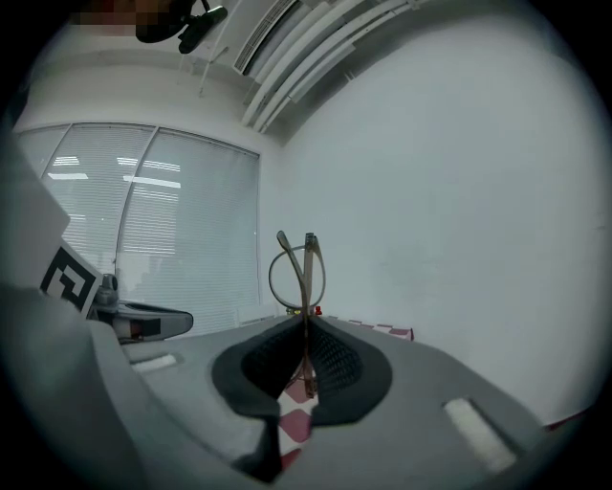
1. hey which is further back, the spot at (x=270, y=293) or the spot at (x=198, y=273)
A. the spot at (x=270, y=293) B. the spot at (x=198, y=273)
A
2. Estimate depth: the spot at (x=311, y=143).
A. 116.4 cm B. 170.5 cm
A
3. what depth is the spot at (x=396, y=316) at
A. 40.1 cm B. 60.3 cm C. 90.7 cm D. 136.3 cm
B
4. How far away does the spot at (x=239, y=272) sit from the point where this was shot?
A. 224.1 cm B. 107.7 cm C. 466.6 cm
B
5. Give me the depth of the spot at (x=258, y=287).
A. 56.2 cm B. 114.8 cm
B
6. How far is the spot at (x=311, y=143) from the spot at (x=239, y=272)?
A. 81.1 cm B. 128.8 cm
B
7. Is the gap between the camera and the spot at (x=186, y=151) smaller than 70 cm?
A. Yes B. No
B
